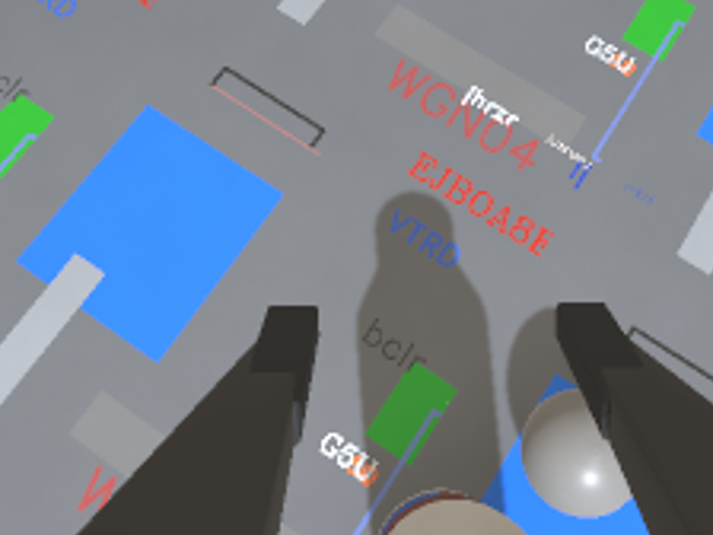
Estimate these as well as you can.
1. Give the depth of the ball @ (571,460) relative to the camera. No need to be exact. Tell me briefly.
Seen from the camera, the ball @ (571,460) lies at a depth of 271 mm.
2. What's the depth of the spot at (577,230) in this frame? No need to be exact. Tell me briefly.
From where the picture was taken, the spot at (577,230) is about 328 mm away.
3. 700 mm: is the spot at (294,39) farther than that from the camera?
No.
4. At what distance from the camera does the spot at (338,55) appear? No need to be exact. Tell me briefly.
The spot at (338,55) is at a depth of 349 mm.
